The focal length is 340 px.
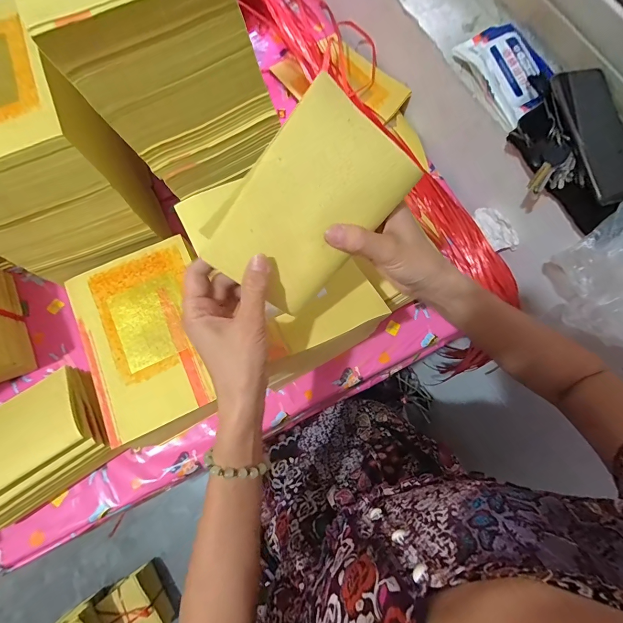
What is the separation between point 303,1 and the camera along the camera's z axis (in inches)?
27.67

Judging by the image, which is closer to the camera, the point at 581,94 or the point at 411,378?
the point at 581,94

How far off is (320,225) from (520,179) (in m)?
0.36

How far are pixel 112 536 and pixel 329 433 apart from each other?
0.91m

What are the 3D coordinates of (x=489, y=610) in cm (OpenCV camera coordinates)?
(9.4, 15.8, 18.1)

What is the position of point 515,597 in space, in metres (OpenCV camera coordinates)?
(0.108, 0.152, 0.182)

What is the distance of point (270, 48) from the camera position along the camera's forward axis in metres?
0.68

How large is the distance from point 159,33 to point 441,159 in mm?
481

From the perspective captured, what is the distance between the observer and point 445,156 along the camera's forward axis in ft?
1.96

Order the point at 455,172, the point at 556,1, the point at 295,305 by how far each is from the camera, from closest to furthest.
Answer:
the point at 295,305 → the point at 556,1 → the point at 455,172

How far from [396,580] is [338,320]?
0.22m

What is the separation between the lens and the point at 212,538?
0.27 metres

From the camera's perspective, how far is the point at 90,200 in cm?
39.7

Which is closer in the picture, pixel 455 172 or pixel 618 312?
pixel 618 312

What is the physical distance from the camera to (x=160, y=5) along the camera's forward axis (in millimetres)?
280

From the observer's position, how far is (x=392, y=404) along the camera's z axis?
104.3cm

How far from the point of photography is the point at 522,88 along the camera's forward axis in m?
0.47

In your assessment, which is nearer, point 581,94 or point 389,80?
point 581,94

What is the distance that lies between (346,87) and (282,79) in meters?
0.12

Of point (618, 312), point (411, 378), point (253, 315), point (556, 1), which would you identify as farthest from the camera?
point (411, 378)

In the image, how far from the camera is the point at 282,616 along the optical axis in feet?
1.14

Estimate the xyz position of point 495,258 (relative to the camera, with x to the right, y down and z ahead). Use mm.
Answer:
(284, -81, 528)

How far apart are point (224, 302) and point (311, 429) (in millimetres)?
421
